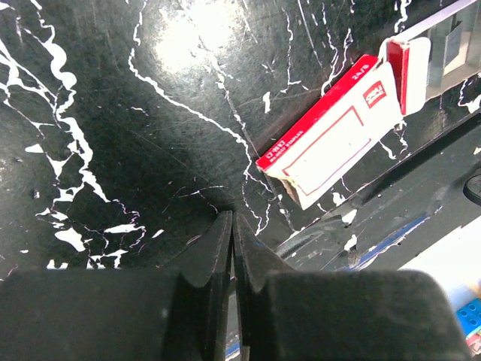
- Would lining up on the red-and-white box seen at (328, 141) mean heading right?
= Yes.
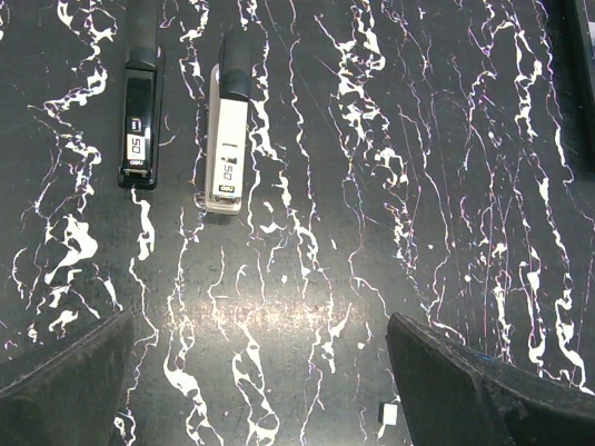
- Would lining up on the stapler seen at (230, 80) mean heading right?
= No.
